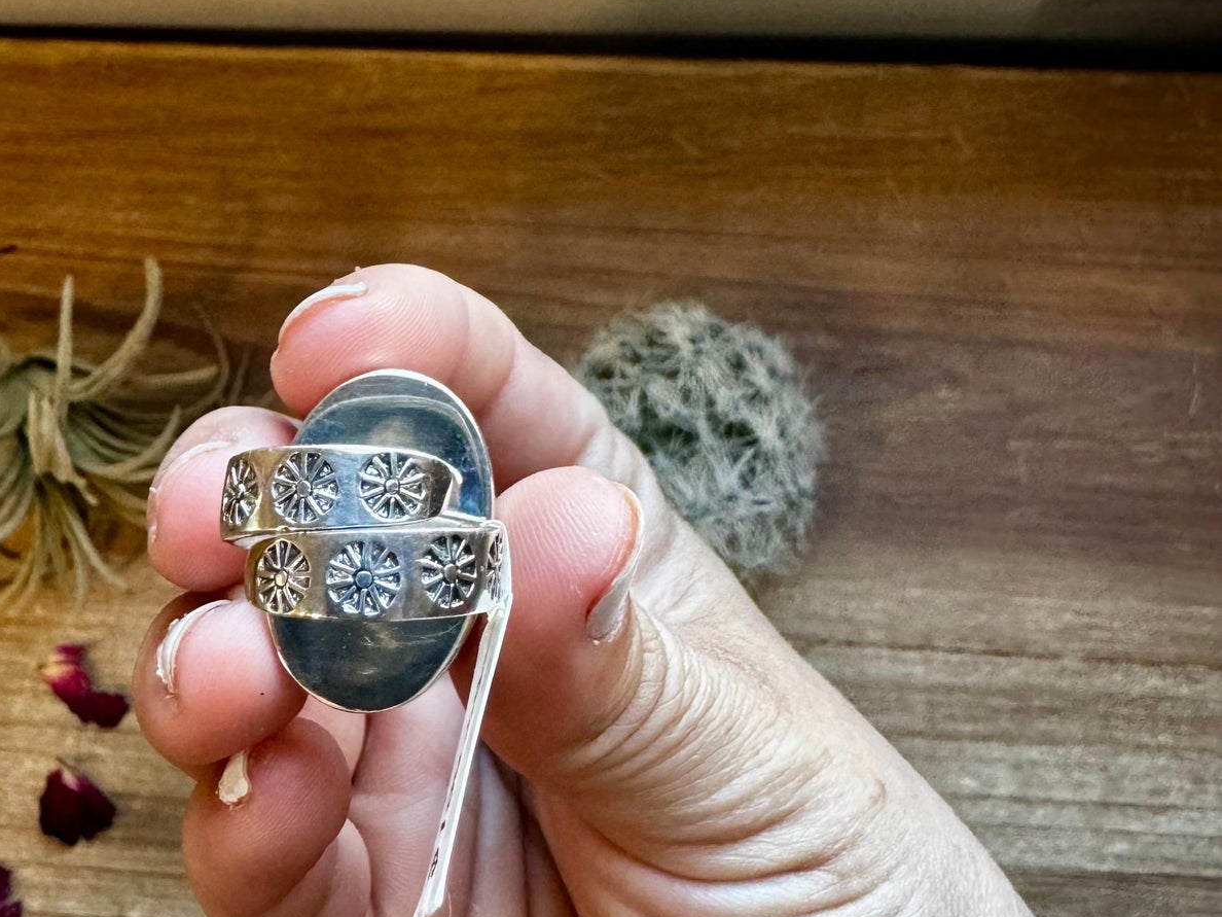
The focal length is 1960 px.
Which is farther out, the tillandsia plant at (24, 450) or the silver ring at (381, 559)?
The tillandsia plant.

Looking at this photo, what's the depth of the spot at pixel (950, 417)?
About 11.2 inches.

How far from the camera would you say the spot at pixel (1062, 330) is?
About 11.3 inches.

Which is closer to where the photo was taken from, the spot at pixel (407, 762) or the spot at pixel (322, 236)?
The spot at pixel (407, 762).

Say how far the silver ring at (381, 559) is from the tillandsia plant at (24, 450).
About 5.1 inches.

